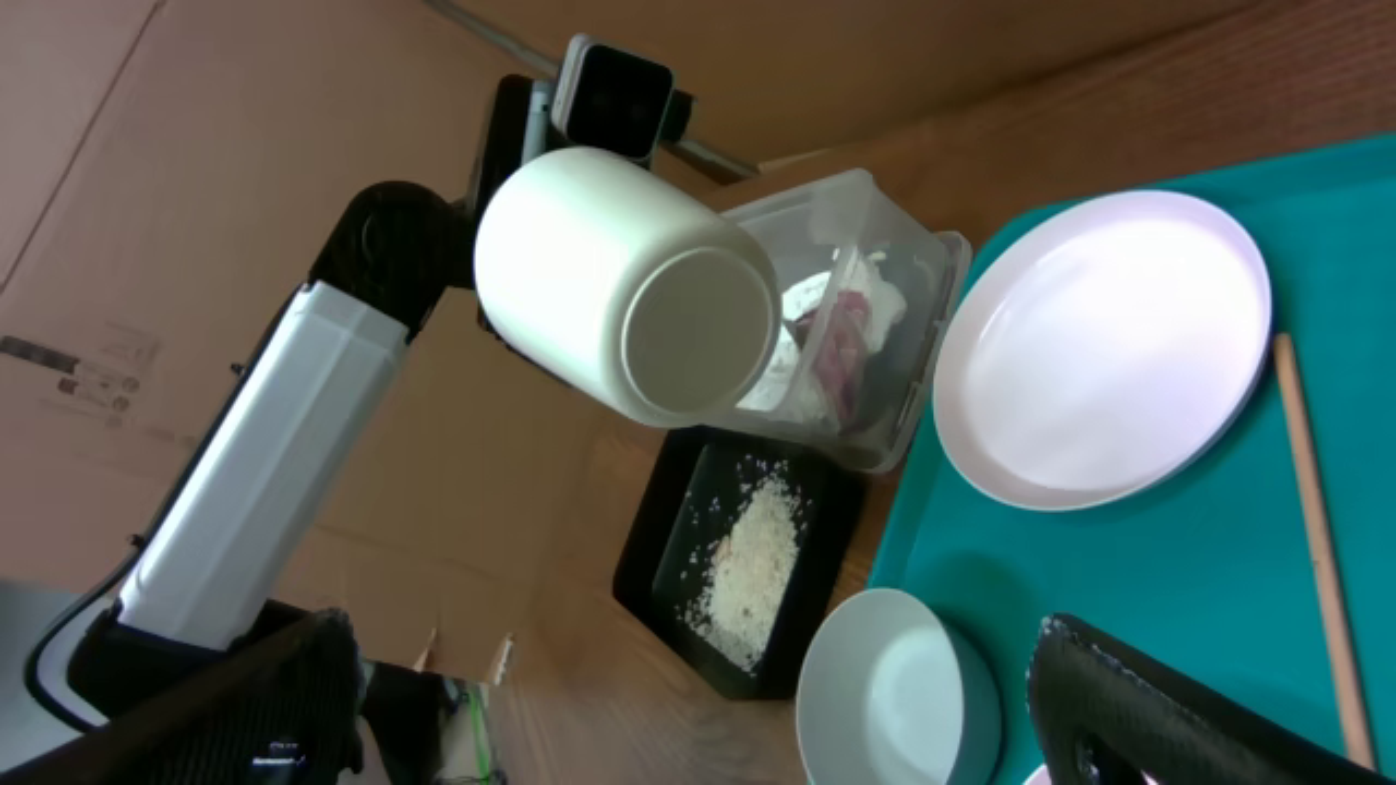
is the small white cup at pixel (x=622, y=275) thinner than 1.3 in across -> no
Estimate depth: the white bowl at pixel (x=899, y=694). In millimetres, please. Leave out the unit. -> 410
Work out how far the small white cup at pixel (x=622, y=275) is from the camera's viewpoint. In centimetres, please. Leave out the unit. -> 17.1
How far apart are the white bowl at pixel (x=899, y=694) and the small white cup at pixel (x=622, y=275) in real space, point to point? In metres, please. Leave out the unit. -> 0.343
